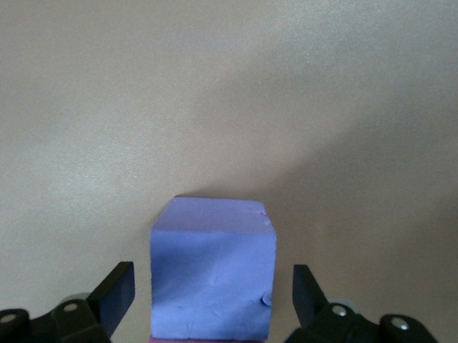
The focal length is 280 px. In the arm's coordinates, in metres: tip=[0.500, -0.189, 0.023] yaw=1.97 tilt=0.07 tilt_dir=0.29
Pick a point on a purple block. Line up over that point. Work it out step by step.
Purple block: pixel (213, 244)
Where the gripper would land: (213, 279)
Gap right in the image ≈ 0.004 m
Gap up in the image ≈ 0.034 m
Image right, in the arm's axes = (cos(yaw), sin(yaw)) = (cos(1.97), sin(1.97)) = (-0.389, 0.921)
Image up, in the arm's axes = (-sin(yaw), cos(yaw)) = (-0.921, -0.389)
Move = gap right * image right + gap up * image up = 0.004 * (-0.389, 0.921) + 0.034 * (-0.921, -0.389) = (-0.033, -0.010) m
New position = tip + move = (0.500, -0.189) + (-0.033, -0.010) = (0.467, -0.199) m
Length of the move = sqrt((-0.033)^2 + (-0.010)^2) = 0.034 m
Lined up before the move (within 0.02 m)? 0.034 >= 0.02, so no
